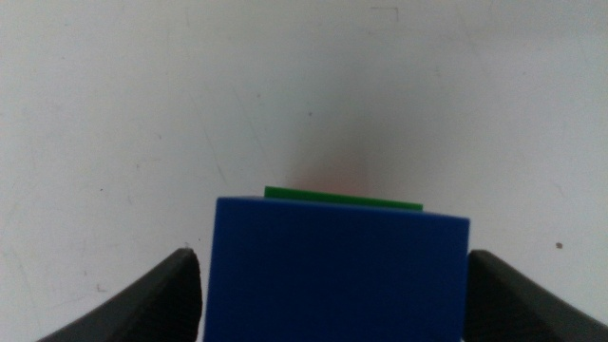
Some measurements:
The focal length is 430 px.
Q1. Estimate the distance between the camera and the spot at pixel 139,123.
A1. About 233 millimetres.

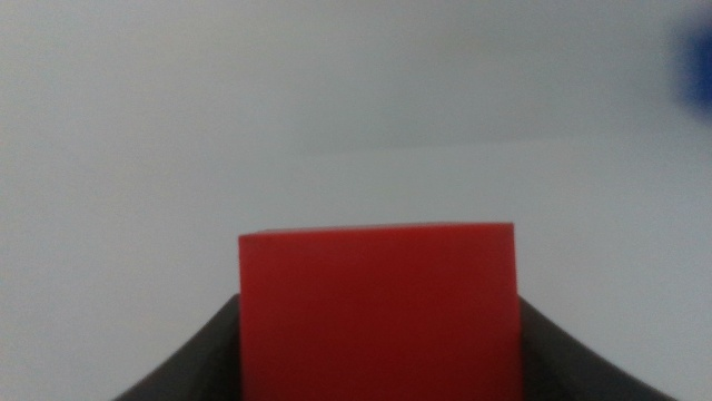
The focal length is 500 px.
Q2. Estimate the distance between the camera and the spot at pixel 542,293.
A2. About 249 millimetres.

